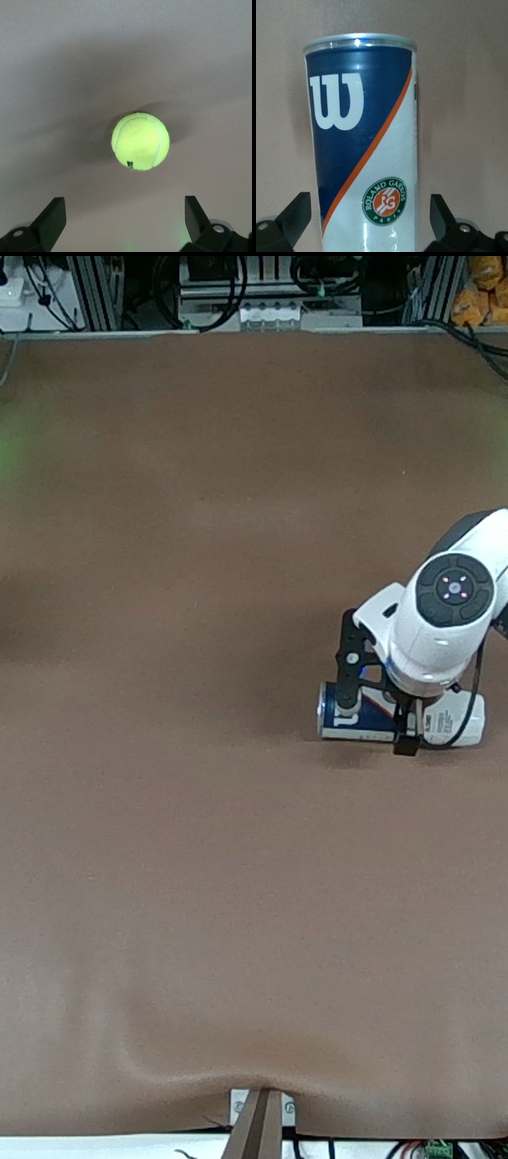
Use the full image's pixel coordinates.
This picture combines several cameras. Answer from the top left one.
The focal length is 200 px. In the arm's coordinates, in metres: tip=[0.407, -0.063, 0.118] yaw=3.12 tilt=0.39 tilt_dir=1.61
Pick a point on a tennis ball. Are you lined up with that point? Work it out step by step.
Tennis ball: pixel (140, 140)
Where the gripper would land: (126, 154)
Error right in the picture ~ 0.016 m
Error up in the picture ~ 0.015 m
Picture right, in the arm's axes = (cos(yaw), sin(yaw)) = (cos(3.12), sin(3.12)) = (-1.000, 0.022)
Picture up, in the arm's axes = (-sin(yaw), cos(yaw)) = (-0.022, -1.000)
Move = error right * picture right + error up * picture up = 0.016 * (-1.000, 0.022) + 0.015 * (-0.022, -1.000) = (-0.016, -0.015) m
Goal = tip + move = (0.407, -0.063) + (-0.016, -0.015) = (0.391, -0.078) m
Length of the move = sqrt((-0.016)**2 + (-0.015)**2) = 0.022 m
Lined up (within 0.02 m)? 0.022 >= 0.02, so no
